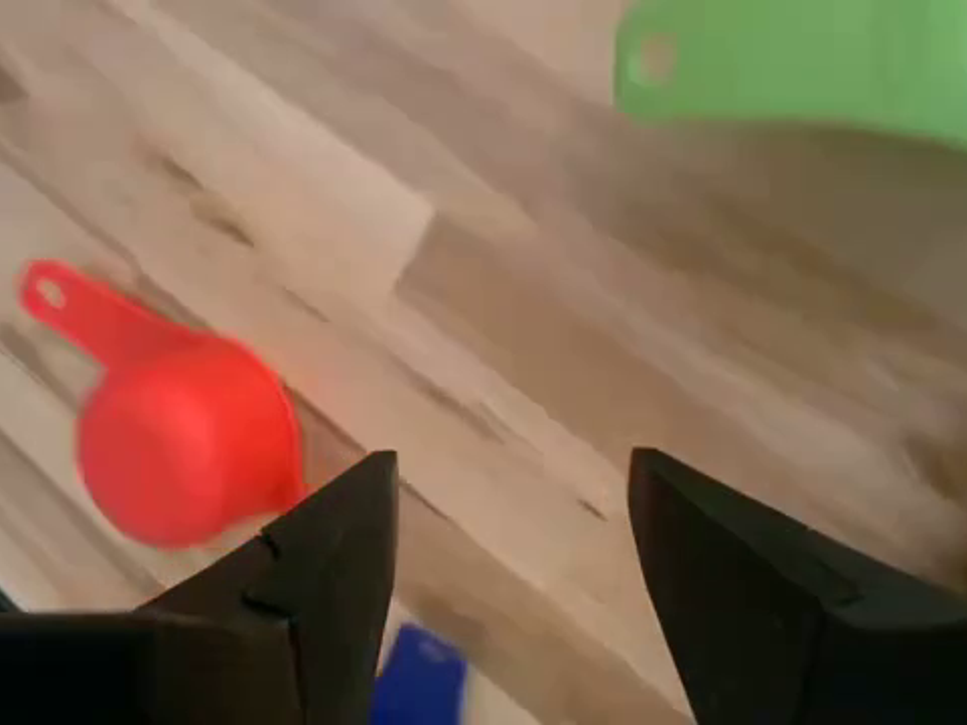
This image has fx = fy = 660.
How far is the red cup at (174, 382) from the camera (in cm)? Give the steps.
True span ≈ 6.4 cm
Endpoints: (77, 415), (256, 356)
Span in the image = √((256 − 77)² + (415 − 356)²) = 188 px
Depth = focal length × true span ÷ span in the image = 660 × 6.4 ÷ 188 = 22.5 cm
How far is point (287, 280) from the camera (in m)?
0.24
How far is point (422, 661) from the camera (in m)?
0.25
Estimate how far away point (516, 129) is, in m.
0.19
